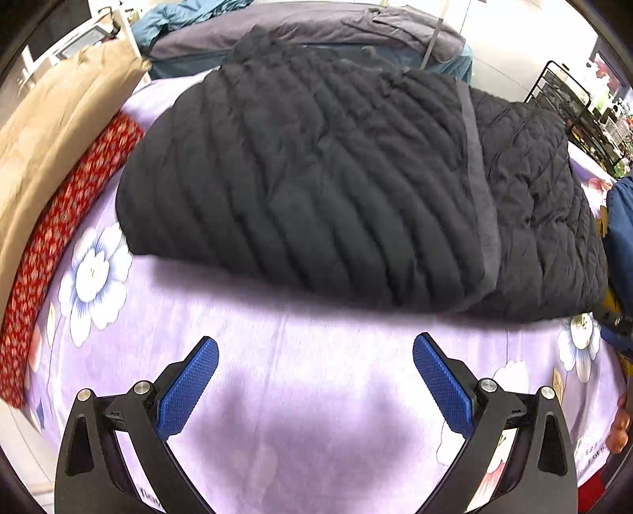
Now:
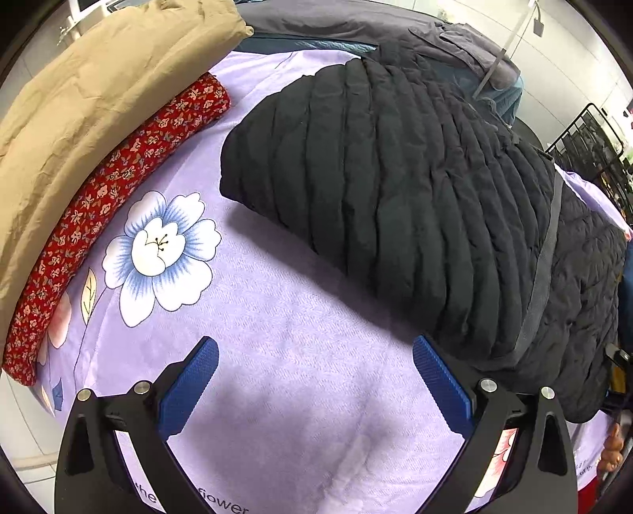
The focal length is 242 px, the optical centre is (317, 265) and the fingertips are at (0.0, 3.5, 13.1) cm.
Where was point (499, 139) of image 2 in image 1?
[383, 78]
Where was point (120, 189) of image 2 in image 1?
[61, 230]
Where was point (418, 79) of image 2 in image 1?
[280, 61]
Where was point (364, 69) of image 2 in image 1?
[221, 77]
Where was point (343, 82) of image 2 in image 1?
[202, 97]
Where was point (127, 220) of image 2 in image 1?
[73, 256]
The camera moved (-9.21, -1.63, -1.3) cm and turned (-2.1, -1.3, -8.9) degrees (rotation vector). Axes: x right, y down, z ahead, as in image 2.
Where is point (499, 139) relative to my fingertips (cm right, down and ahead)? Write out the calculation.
Same point in image 1: (383, 78)
Lens distortion: too large to triangulate
Estimated depth ≈ 17.7 cm
Right of the camera ≈ 19.6 cm
Down from the camera ≈ -13.6 cm
From the fingertips = (right, down, depth) - fingertips = (19.6, -13.6, 17.7) - (0.0, 3.5, 13.1) = (19.6, -17.1, 4.6) cm
Between the fingers? no
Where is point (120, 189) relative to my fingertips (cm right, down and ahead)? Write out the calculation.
Same point in image 1: (61, 230)
Lens distortion: too large to triangulate
Estimated depth ≈ 18.0 cm
Right of the camera ≈ -20.7 cm
Down from the camera ≈ -8.0 cm
From the fingertips = (right, down, depth) - fingertips = (-20.7, -8.0, 18.0) - (0.0, 3.5, 13.1) = (-20.7, -11.5, 4.9) cm
Between the fingers? no
